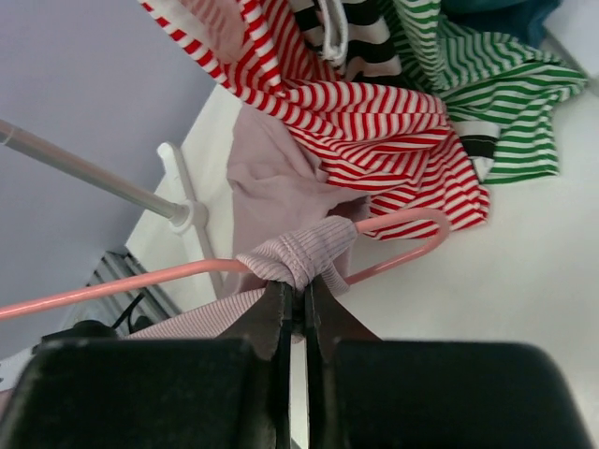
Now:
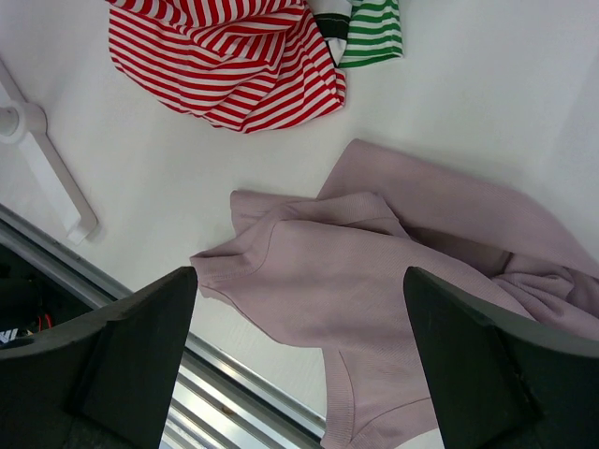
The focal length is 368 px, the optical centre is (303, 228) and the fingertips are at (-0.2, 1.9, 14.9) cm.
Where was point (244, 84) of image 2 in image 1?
[384, 195]
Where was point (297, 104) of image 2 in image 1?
[436, 216]
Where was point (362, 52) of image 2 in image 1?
[511, 170]
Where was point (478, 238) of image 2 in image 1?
out of view
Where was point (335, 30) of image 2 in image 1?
[481, 150]
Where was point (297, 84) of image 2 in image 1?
[437, 197]
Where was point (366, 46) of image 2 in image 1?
[516, 164]
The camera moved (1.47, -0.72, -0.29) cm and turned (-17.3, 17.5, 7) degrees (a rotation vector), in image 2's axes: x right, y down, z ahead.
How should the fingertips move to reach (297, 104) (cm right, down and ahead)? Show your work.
Same point in image 1: (436, 216)
Lens distortion: small
Without the rotation = (436, 216) rotated by (17.3, -17.5, -7) degrees = (313, 94)
Shift in x = 313 - 297 = 16 px
Pixels from centre = 313 - 303 = 10 px
Depth = (focal length × move right - pixels from centre × move ahead) / shift = (368 × 1.47 - 10 × (-0.29)) / 16 = (540.96 - (-2.9)) / 16 = 543.86 / 16 = 34.0 cm
Right of the camera = (x - centre x) × depth / focal length = (297 - 303) × 34.0 / 368 = -0.6 cm
Down from the camera = (y - centre y) × depth / focal length = (104 - 228) × 34.0 / 368 = -11.5 cm
From the fingertips = (right, down, depth) - fingertips = (-0.6, -11.5, 34.0) - (-0.2, 1.9, 14.9) = (-0.4, -13.4, 19.1) cm
Between the fingers? no
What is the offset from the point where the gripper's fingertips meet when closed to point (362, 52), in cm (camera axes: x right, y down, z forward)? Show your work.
Same point in image 1: (511, 170)
Lens distortion: small, but there's too little parallax to triangulate reliably
Estimated depth ≈ 32.2 cm
Right of the camera ≈ 5.3 cm
Down from the camera ≈ -15.5 cm
From the fingertips = (right, down, depth) - fingertips = (5.3, -15.5, 32.2) - (-0.2, 1.9, 14.9) = (5.5, -17.4, 17.3) cm
Between the fingers? no
